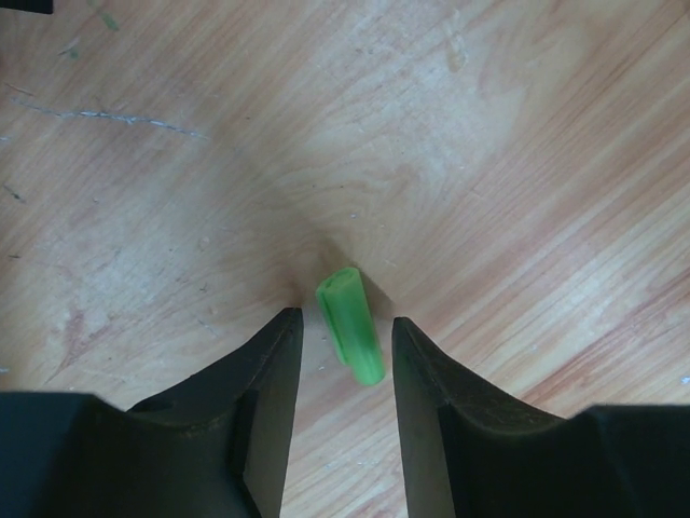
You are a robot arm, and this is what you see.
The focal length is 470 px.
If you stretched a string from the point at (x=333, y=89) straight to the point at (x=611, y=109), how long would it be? Roughly 3.2 inches.
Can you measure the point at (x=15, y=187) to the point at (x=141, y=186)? Roughly 1.2 inches.
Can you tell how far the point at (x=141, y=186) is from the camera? Roughly 4.9 inches.
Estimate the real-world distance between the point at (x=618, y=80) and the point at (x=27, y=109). Roughly 6.2 inches.
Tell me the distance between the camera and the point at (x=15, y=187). Roughly 4.8 inches.
